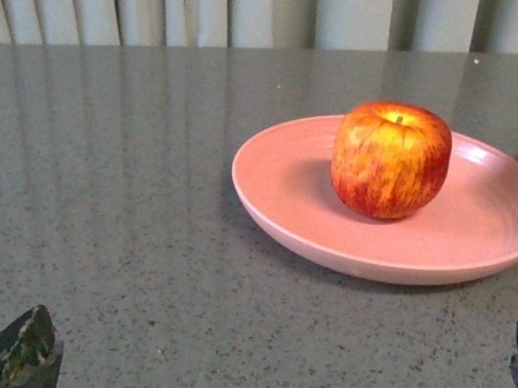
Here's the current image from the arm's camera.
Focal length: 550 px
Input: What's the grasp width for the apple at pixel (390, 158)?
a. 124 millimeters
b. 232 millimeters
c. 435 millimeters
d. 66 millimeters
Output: d
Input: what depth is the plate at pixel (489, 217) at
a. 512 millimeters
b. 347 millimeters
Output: b
